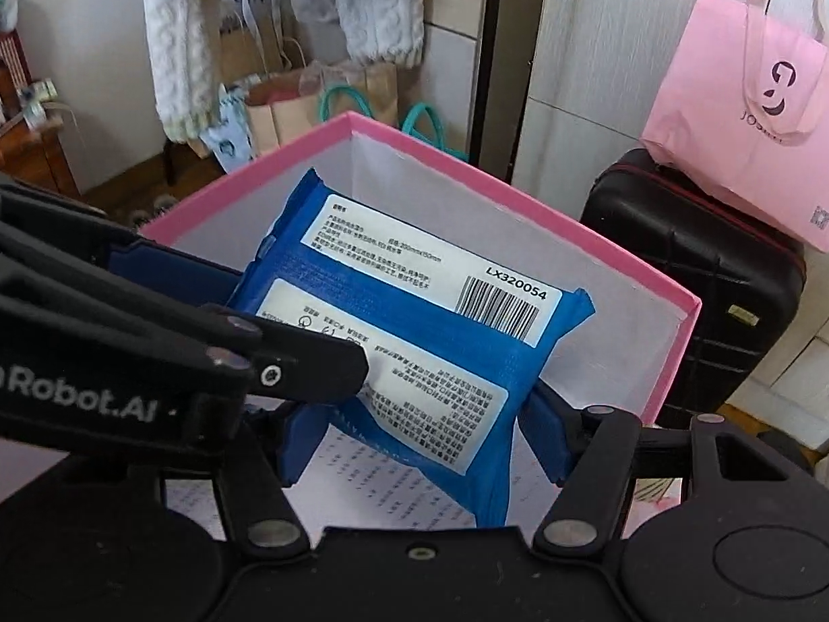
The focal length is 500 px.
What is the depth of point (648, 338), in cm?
21.1
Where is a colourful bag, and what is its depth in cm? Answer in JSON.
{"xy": [774, 124], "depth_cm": 51.8}
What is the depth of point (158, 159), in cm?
138.8
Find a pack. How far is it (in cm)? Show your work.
Location: (455, 331)
Edge pixels: (356, 437), (444, 240)
Size in pixels = sqrt((444 - 356)^2 + (437 - 240)^2) = 216 px
Physical size ≈ 6.4 cm
Depth = focal length * physical size / size in pixels = 500 * 6.4 / 216 = 14.8 cm
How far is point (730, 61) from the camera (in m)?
0.531
